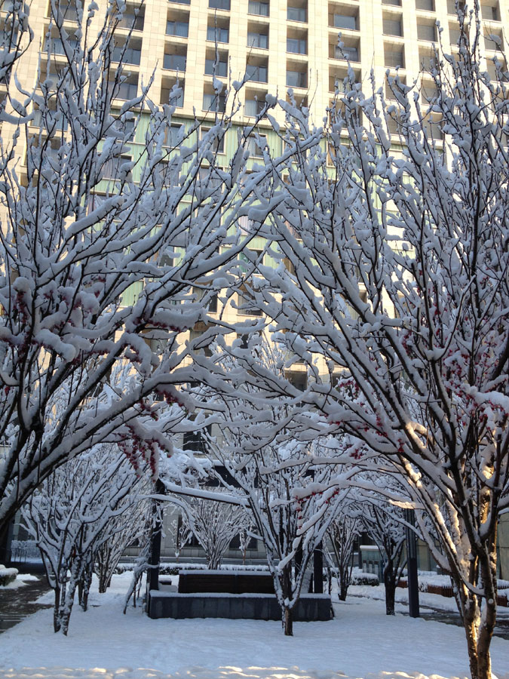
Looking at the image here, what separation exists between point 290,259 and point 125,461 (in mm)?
6879

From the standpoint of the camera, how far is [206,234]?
13.8 feet

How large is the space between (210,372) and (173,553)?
2822cm

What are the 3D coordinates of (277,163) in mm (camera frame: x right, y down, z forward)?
(165, -1285, 4027)

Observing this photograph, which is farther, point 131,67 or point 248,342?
point 131,67

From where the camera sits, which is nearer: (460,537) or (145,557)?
(460,537)

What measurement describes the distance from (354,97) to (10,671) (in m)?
7.28

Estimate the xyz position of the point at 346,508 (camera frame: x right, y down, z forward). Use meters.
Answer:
(2.40, 4.39, 14.38)

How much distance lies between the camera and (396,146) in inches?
1254

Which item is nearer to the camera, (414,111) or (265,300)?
(265,300)

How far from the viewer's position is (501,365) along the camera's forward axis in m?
4.42

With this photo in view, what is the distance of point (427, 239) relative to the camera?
5.15m

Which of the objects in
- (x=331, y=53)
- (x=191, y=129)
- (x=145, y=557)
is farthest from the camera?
(x=331, y=53)

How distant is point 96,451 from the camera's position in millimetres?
9914

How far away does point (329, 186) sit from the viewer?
5.27 meters

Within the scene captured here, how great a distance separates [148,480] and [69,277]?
11.9m

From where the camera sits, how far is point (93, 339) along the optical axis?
3715mm

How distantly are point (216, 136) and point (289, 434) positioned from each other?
2750 millimetres

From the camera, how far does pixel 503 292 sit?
500cm

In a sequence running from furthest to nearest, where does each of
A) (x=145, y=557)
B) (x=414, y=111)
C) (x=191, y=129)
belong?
(x=414, y=111), (x=145, y=557), (x=191, y=129)

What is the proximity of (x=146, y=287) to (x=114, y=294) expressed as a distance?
0.94 feet

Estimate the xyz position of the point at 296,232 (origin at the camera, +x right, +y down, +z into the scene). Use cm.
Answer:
(41, -103, 534)

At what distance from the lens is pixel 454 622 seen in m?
13.3
